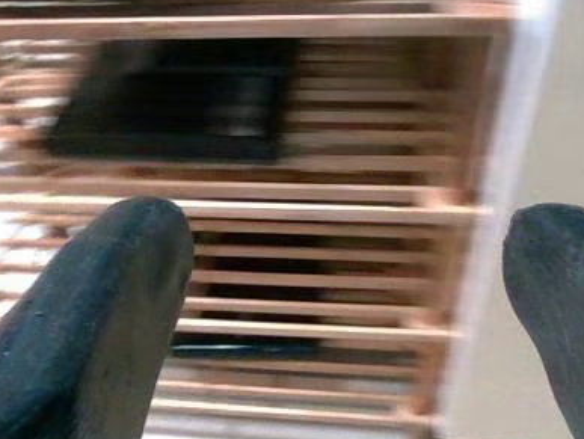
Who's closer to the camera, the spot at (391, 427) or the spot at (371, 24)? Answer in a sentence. That's the spot at (371, 24).
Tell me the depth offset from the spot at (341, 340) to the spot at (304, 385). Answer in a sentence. That's about 4.3 inches.
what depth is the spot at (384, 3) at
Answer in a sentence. The spot at (384, 3) sits about 16.5 inches away.
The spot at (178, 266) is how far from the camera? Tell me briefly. 3.9 inches or so.
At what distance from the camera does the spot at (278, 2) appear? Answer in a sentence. That's 17.0 inches.
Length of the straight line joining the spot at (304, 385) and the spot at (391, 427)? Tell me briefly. Somewhere around 5.0 inches.
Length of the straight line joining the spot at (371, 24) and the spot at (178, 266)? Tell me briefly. About 13.8 inches.
